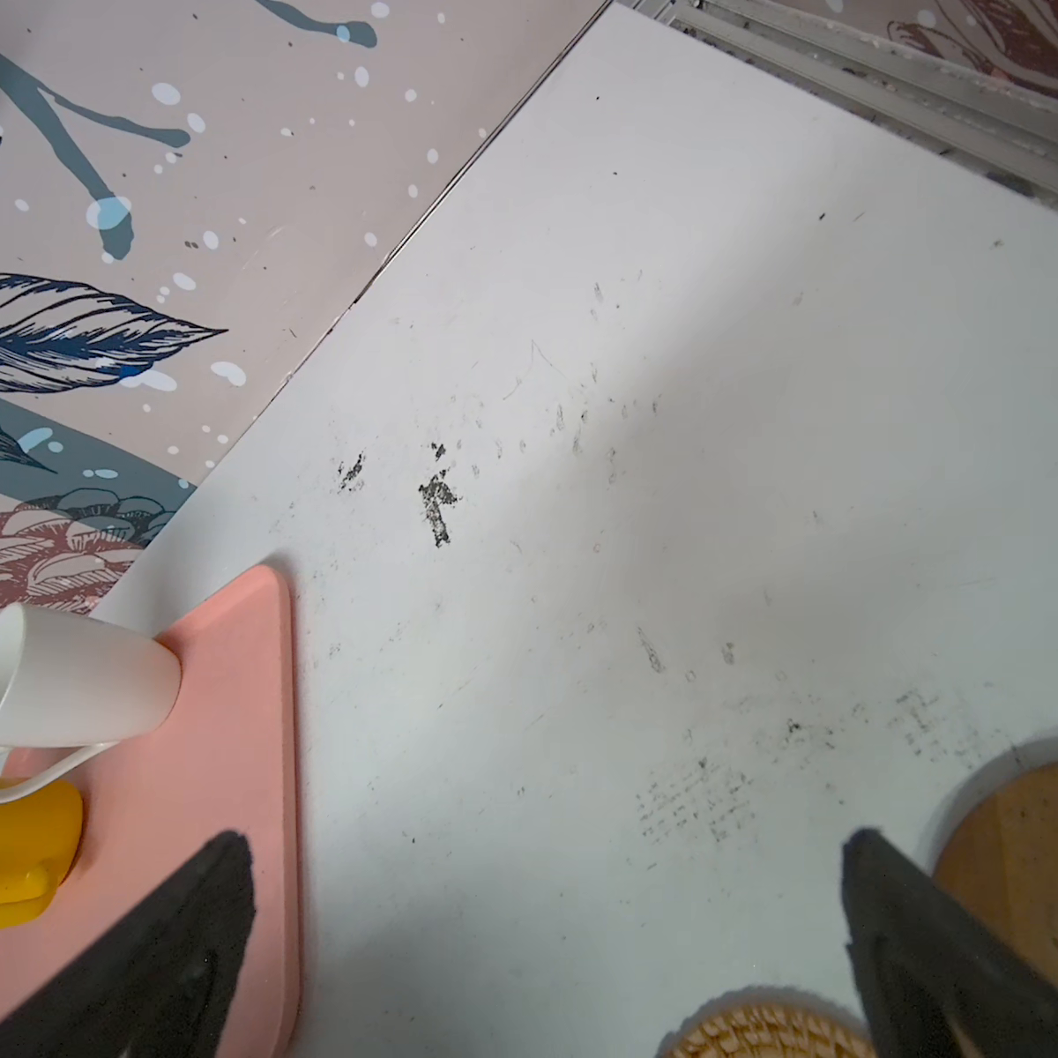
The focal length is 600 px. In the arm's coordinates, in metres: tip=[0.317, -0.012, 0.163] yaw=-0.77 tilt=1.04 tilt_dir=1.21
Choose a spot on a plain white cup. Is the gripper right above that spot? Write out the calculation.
Plain white cup: pixel (70, 681)
Spot straight below the gripper: (783, 836)
Error right in the picture ≈ -0.397 m
Error up in the picture ≈ 0.082 m
Picture right, in the arm's axes = (cos(yaw), sin(yaw)) = (cos(-0.77), sin(-0.77)) = (0.718, -0.696)
Picture up, in the arm's axes = (-sin(yaw), cos(yaw)) = (0.696, 0.718)
Move = error right × picture right + error up × picture up = -0.397 × (0.718, -0.696) + 0.082 × (0.696, 0.718) = (-0.228, 0.335) m
Target = tip + move = (0.317, -0.012) + (-0.228, 0.335) = (0.089, 0.323) m
Distance to move = √((-0.228)² + 0.335²) = 0.405 m
Lined up (within 0.02 m)? 0.405 ≥ 0.02, so no
